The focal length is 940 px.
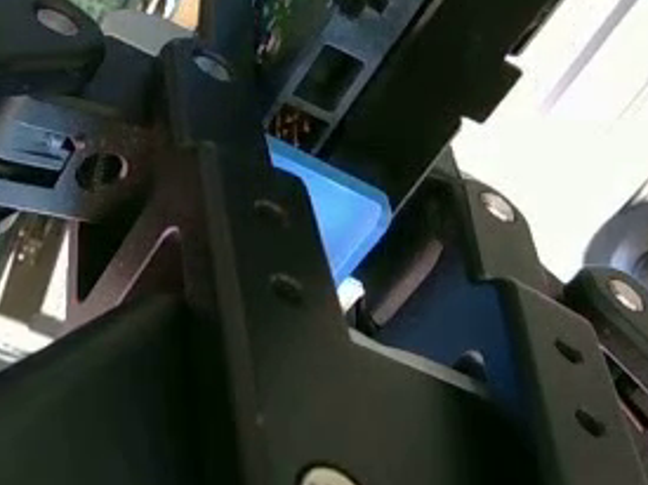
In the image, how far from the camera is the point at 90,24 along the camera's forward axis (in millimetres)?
112

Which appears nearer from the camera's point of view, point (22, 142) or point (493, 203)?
point (22, 142)

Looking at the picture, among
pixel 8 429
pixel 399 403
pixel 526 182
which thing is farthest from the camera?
pixel 526 182

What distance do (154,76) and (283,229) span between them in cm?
3.8

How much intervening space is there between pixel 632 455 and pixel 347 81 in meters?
0.056

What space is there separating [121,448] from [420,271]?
0.216ft

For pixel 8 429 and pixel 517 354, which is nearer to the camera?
pixel 8 429

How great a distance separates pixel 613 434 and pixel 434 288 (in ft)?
0.119

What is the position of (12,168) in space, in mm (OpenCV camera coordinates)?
(-38, -9, 110)

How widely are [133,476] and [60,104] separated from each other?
5.3cm

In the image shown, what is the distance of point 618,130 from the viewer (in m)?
0.501

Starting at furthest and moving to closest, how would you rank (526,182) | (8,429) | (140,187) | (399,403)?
(526,182) > (140,187) > (399,403) > (8,429)

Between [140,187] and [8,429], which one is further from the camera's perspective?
[140,187]

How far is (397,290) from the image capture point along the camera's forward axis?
13.1 cm

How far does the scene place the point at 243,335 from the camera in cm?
7.7

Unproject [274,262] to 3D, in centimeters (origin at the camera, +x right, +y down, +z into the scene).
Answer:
(-0.5, 0.2, 8.6)

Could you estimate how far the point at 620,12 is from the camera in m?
0.460

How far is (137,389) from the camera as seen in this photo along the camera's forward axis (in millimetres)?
75

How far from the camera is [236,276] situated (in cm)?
8.2

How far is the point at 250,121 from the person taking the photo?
108mm

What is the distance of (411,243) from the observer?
0.132 meters

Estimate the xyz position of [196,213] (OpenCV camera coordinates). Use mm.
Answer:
(-12, -3, 89)
